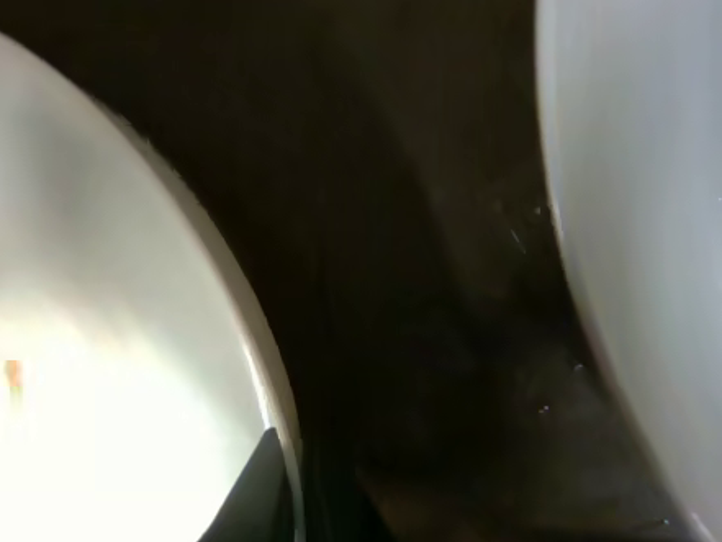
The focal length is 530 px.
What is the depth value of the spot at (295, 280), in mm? 98 millimeters.
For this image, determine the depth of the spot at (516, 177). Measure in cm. 8 centimeters.
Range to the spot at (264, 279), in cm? 10 centimeters.
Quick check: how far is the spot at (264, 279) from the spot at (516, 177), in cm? 5 centimeters.
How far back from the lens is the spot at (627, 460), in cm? 9 centimeters.
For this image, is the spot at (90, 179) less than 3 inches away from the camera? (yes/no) No.
